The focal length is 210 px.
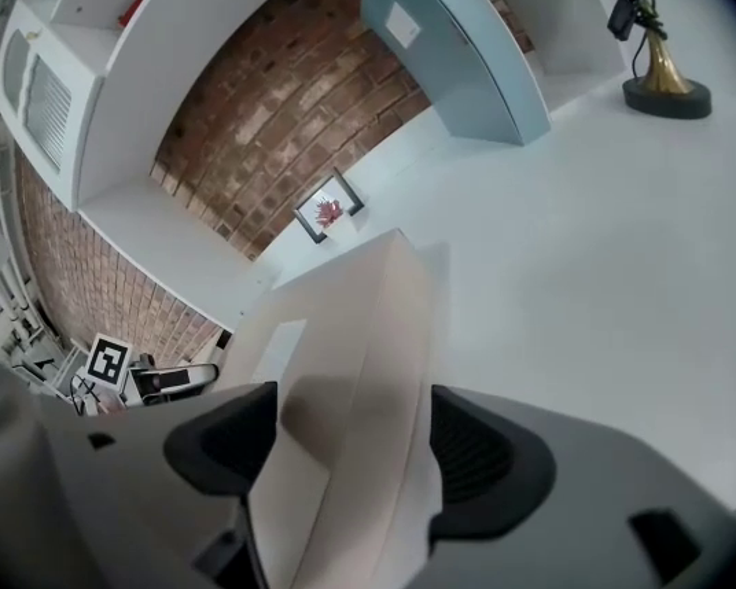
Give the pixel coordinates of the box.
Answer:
(349, 346)

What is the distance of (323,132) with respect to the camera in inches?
16.74

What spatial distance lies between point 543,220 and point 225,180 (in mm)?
695

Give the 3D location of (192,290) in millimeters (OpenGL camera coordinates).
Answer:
(-394, 6, -381)

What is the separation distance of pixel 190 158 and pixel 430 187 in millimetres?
651

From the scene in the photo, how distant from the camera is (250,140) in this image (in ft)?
1.352

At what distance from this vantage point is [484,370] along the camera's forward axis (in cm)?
11.8

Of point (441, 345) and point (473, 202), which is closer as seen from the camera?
point (441, 345)

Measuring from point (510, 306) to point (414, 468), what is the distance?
0.120 m

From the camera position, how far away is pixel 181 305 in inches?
30.93

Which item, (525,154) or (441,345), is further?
(525,154)

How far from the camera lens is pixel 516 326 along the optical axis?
0.390ft

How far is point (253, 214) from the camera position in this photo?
0.551 m

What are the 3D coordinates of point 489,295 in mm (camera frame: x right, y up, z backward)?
(90, -2, -144)

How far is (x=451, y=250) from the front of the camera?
19.7 centimetres

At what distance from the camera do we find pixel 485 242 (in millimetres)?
174

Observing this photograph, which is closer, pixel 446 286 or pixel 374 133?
pixel 446 286

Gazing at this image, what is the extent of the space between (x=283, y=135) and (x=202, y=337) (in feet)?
3.587
